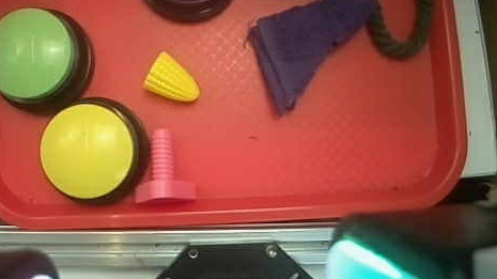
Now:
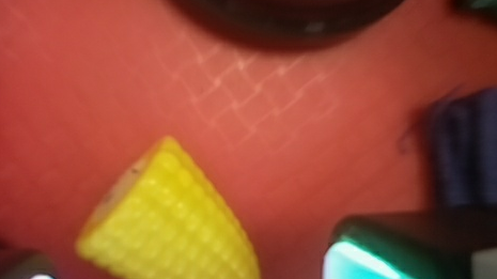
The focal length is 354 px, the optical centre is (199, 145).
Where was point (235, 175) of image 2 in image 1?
[188, 65]
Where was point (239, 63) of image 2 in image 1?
[183, 29]
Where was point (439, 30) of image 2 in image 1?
[252, 3]
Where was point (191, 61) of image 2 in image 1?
[167, 31]
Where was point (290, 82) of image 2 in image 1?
[201, 32]
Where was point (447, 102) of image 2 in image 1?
[252, 26]
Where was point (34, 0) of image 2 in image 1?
[112, 22]
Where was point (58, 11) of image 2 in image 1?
[121, 24]
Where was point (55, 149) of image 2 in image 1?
[128, 67]
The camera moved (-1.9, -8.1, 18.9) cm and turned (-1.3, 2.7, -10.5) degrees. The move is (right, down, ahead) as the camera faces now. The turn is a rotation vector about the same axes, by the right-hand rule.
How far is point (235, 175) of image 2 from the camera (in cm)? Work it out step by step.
Match in image 1: (188, 65)
Lens distortion: small
With the camera's turn undone = (188, 65) rotated by (1.3, -2.7, 10.5) degrees = (187, 54)
Shift in y = 54 − 175 = -121 px
Pixels from centre = 54 − 145 = -91 px
Depth = (focal length × move down − pixels from centre × move ahead) ÷ shift = (354 × (-8.1) − (-91) × 18.9) ÷ (-121) = (-2867.4 − (-1719.9)) ÷ (-121) = -1147.5 ÷ (-121) = 9.5 cm
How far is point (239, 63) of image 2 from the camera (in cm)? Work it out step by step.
Match in image 1: (183, 29)
Lens distortion: small
With the camera's turn undone = (183, 29) rotated by (1.3, -2.7, 10.5) degrees = (189, 17)
Shift in x = 189 − 239 = -50 px
Pixels from centre = 189 − 199 = -10 px
Depth = (focal length × move right − pixels from centre × move ahead) ÷ shift = (354 × (-1.9) − (-10) × 18.9) ÷ (-50) = (-672.6 − (-189)) ÷ (-50) = -483.6 ÷ (-50) = 9.7 cm
